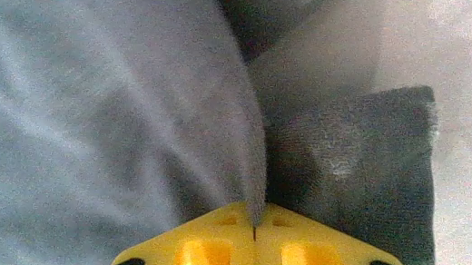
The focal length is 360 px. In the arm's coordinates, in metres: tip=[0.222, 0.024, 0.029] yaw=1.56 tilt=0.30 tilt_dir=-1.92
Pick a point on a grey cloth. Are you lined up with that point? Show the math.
Grey cloth: at (113, 129)
Going straight down, the gripper lands at: (267, 195)
Offset right in the image: about -0.047 m
Offset up in the image: about 0.017 m
Image right, in the arm's axes = (cos(yaw), sin(yaw)) = (cos(1.56), sin(1.56)) = (0.011, 1.000)
Image up, in the arm's axes = (-sin(yaw), cos(yaw)) = (-1.000, 0.011)
Move = offset right * image right + offset up * image up = -0.047 * (0.011, 1.000) + 0.017 * (-1.000, 0.011) = (-0.018, -0.047) m
Goal = tip + move = (0.222, 0.024) + (-0.018, -0.047) = (0.204, -0.023) m
Length of the move = sqrt((-0.018)^2 + (-0.047)^2) = 0.050 m
Lined up (within 0.02 m)? 0.050 >= 0.02, so no
